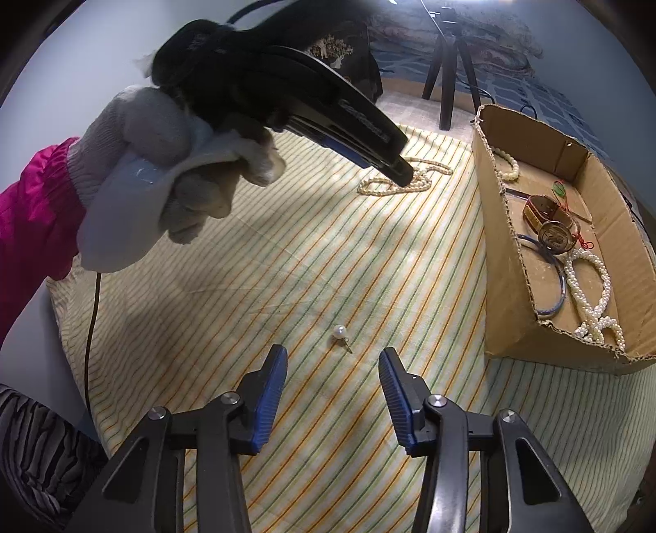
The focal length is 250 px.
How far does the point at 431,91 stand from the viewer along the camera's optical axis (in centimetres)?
31.7

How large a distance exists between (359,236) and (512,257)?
11.6cm

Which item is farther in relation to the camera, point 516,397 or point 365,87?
point 365,87

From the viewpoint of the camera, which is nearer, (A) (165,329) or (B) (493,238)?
(B) (493,238)

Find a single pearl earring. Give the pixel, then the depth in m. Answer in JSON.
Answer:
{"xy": [340, 332], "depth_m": 0.153}

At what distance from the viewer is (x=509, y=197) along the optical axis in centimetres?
18.7

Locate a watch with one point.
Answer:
[552,233]

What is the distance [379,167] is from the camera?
0.156 metres

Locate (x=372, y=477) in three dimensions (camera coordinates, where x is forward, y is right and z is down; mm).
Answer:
(110, 24, 108)

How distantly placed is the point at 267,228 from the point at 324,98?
5.58 inches

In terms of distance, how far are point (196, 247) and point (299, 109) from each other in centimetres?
17.4

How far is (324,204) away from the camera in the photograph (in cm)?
21.4

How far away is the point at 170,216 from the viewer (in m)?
0.111

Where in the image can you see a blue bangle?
[561, 277]

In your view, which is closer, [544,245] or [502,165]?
[544,245]

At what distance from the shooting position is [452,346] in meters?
0.140

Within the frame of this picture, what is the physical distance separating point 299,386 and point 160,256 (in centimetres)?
19.9

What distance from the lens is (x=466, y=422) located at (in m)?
0.060

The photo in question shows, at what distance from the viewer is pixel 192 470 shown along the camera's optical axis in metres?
0.118

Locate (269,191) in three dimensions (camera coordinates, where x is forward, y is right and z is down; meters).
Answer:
(0.235, -0.060, -0.093)

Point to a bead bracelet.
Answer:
(509, 166)
